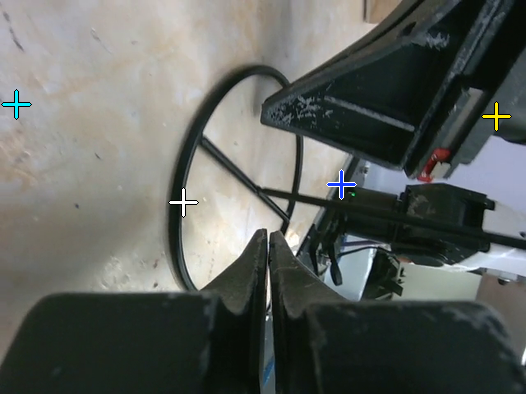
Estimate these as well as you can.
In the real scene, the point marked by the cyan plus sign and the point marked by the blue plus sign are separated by 0.352 meters, point to point.
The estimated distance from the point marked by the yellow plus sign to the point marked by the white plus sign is 0.139 meters.
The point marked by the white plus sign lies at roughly 0.145 meters from the camera.
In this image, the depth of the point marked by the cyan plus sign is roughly 0.079 meters.
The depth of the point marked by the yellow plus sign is 0.134 meters.
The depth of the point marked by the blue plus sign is 0.395 meters.
